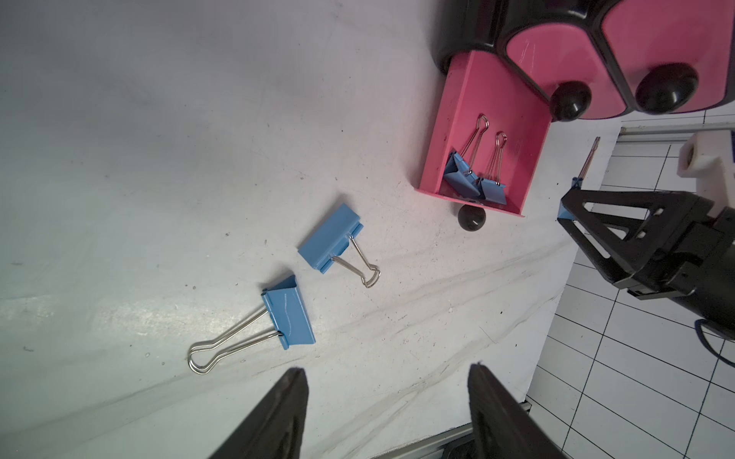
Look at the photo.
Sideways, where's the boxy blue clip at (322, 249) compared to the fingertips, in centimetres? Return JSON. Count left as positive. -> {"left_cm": 4.2}
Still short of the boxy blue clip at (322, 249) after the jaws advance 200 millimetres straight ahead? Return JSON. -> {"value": false}
